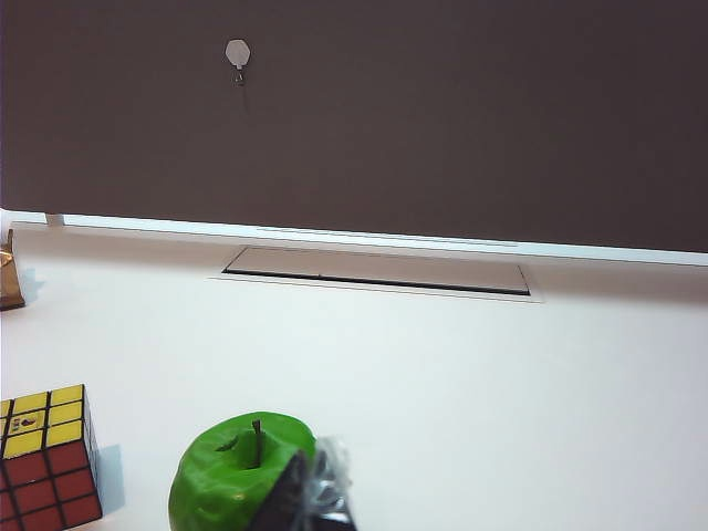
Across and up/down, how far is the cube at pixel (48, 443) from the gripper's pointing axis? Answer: 15.8 centimeters to the left, then 13.8 centimeters down
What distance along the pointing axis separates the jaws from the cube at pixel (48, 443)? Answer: 11.2 centimeters
